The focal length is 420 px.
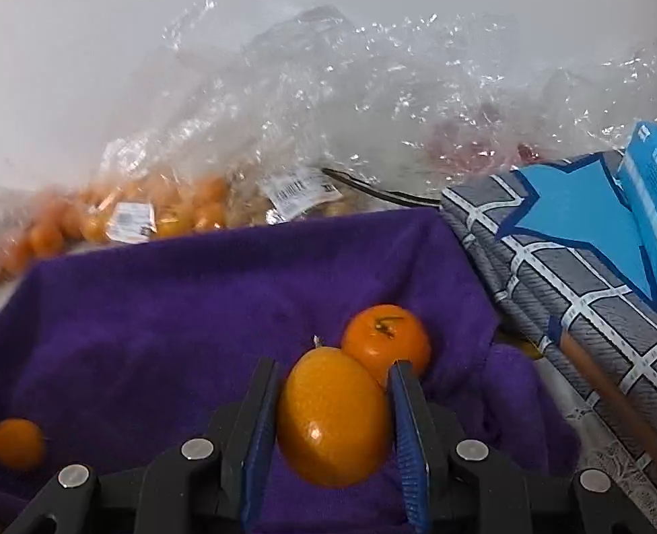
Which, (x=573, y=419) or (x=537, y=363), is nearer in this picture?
(x=573, y=419)

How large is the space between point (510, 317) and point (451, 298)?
4.5cm

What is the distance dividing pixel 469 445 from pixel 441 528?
2.0cm

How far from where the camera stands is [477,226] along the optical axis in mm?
227

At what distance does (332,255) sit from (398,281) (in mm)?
51

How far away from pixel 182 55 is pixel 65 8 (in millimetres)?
162

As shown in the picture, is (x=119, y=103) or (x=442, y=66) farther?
(x=119, y=103)

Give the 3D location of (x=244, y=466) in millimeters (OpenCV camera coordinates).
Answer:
(-16, 39, 72)

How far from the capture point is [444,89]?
1.139 feet

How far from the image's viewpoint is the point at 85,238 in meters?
0.377

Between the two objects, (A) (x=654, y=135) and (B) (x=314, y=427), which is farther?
(A) (x=654, y=135)

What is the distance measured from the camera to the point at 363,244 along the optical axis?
267 millimetres

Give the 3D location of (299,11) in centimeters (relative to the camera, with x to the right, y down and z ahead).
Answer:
(-2.8, -24.5, 34.4)

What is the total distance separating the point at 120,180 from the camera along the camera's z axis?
374 mm

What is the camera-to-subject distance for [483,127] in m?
0.339

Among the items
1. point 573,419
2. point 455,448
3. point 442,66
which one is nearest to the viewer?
point 455,448

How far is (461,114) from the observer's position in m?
0.346

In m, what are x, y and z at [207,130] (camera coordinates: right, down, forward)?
(-0.115, -0.129, 0.367)

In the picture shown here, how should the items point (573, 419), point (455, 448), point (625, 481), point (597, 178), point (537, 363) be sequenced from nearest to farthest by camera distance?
point (455, 448) → point (625, 481) → point (573, 419) → point (537, 363) → point (597, 178)

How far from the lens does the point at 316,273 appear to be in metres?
0.271

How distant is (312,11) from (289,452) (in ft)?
1.256

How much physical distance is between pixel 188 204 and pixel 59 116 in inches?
9.17

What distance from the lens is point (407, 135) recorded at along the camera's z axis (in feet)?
1.143
